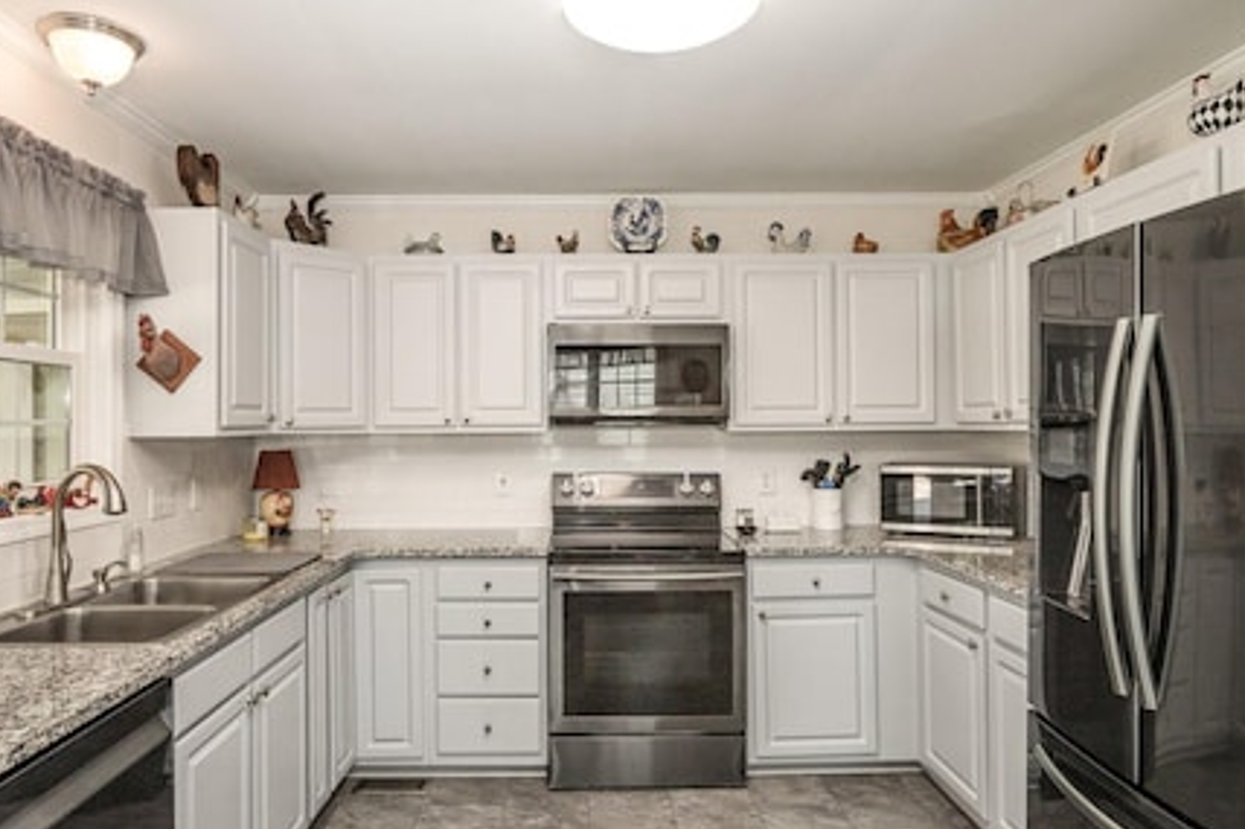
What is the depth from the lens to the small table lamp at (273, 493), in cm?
365.5
